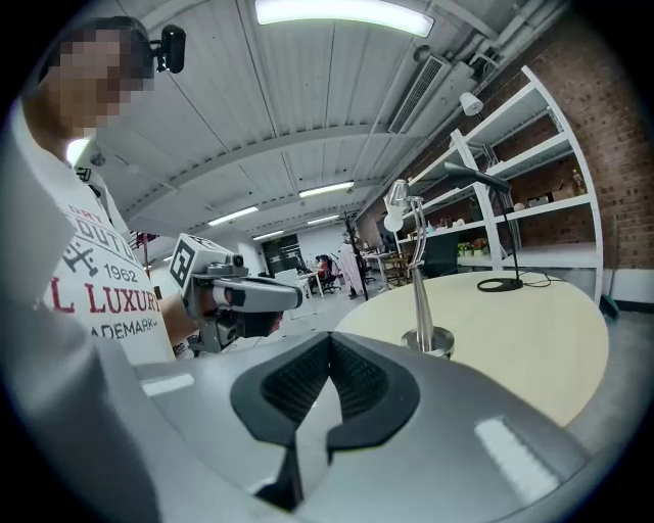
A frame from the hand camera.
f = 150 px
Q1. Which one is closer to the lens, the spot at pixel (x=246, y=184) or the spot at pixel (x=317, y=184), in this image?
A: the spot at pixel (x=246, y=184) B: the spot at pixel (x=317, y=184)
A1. A

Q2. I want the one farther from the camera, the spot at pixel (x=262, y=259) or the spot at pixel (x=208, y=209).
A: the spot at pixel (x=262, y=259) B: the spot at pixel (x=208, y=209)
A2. A

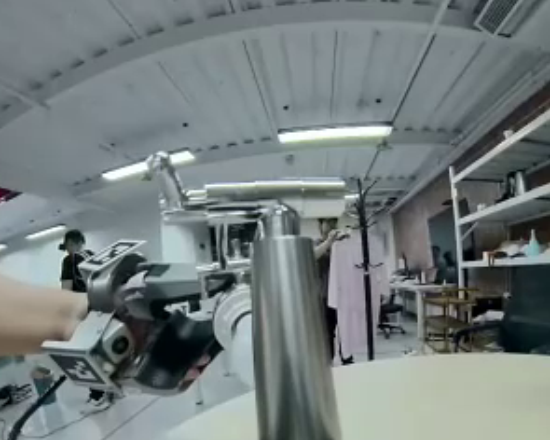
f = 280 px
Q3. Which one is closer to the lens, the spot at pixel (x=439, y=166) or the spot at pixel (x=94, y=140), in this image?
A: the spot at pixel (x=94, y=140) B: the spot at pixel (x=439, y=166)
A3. A

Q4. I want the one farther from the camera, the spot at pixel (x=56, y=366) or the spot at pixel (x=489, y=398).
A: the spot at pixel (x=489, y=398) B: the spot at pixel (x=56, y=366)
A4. A

